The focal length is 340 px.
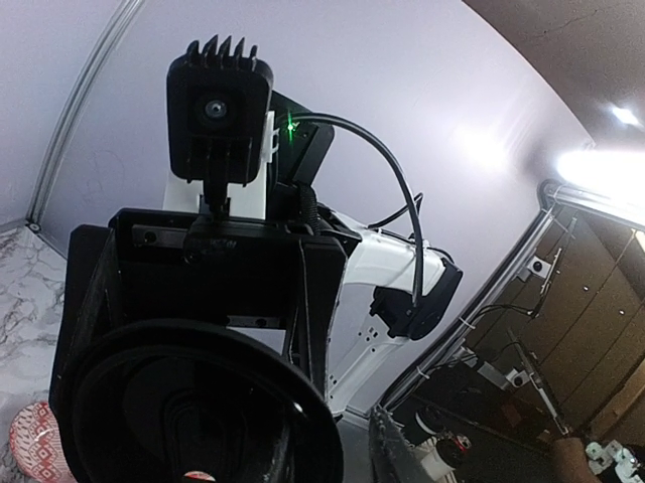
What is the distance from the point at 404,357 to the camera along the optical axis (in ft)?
2.58

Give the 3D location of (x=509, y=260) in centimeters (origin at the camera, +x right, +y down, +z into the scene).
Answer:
(41.8, 2.7, 71.3)

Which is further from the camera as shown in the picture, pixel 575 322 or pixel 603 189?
pixel 575 322

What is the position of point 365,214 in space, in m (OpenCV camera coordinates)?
(0.073, -0.067, 0.676)

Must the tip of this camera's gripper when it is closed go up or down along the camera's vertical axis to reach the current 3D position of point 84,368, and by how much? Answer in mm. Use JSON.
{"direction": "up", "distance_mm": 19}

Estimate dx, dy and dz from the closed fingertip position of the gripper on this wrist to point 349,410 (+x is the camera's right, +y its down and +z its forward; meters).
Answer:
(0.051, 0.359, 0.707)

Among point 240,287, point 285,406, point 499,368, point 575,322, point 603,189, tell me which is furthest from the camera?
point 575,322

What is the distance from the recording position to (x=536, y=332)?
105.88 inches

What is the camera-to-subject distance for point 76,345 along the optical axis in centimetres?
8.4

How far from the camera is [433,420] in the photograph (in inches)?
29.85

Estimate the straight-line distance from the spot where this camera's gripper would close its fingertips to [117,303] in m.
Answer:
0.10

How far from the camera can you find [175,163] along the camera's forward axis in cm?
12.2

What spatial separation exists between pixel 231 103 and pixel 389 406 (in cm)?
85.1

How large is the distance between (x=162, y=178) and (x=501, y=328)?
0.85 metres

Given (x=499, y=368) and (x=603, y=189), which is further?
(x=499, y=368)

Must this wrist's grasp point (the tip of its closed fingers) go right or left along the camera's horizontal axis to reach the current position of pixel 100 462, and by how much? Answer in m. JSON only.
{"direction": "left", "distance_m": 0.075}

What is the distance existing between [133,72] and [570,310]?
3.58m

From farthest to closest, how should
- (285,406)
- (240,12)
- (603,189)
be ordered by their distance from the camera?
(240,12), (603,189), (285,406)

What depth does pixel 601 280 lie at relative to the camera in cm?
258.9

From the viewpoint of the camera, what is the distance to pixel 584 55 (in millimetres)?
1349

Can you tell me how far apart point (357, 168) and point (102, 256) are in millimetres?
580

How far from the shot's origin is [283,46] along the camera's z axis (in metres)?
0.58

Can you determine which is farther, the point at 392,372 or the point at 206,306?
the point at 392,372

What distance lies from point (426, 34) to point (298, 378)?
0.71 metres

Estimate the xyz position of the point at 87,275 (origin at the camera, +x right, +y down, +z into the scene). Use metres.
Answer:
(-0.089, 0.010, 0.103)

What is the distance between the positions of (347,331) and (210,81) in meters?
0.68

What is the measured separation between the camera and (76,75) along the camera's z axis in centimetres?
51.9
